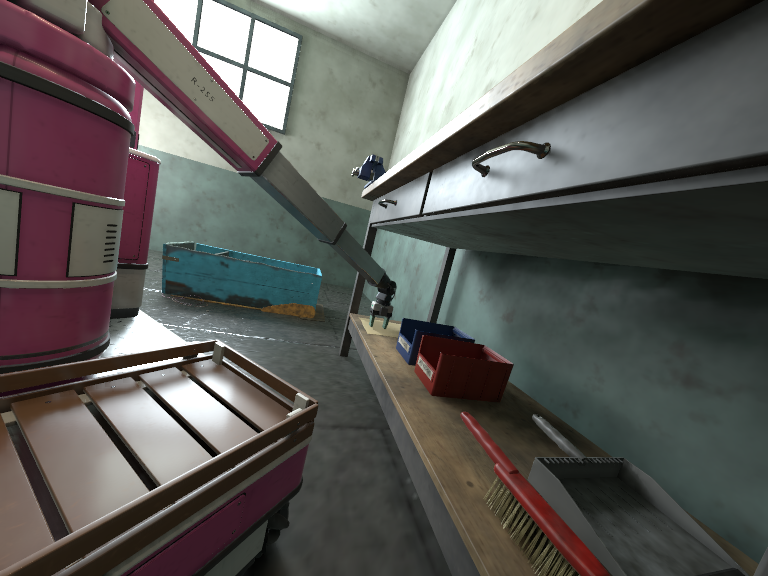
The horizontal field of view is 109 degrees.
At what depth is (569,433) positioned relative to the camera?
0.723 m

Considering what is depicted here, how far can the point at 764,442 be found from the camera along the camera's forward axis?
49.3cm

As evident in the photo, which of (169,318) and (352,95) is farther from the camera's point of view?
(352,95)

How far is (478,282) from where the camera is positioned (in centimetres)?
136.6

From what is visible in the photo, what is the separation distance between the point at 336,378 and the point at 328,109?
340.5cm

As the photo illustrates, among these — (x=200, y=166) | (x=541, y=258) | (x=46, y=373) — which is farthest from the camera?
(x=200, y=166)

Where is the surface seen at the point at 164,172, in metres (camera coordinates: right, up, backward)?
(-2.456, 1.292, -3.046)

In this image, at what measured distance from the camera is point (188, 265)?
177.5 centimetres

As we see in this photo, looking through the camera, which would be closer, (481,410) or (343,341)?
(481,410)

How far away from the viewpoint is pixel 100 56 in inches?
16.28

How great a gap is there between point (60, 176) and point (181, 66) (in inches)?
11.47

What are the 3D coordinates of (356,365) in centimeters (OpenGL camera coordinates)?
(-14.2, -40.0, -140.4)

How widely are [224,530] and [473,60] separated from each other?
2571mm

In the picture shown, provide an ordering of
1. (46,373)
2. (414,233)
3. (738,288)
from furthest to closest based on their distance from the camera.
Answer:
(414,233) > (738,288) > (46,373)

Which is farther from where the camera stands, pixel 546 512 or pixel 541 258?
pixel 541 258

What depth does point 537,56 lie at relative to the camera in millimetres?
335

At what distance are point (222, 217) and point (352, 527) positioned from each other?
3.548 m

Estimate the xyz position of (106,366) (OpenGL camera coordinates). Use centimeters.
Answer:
(-47.6, -13.5, -46.7)

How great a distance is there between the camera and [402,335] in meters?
1.008

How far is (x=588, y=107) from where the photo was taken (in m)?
0.318

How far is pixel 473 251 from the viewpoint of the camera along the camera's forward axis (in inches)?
57.36

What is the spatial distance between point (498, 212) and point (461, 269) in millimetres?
1100

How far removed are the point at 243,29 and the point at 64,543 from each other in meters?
4.304
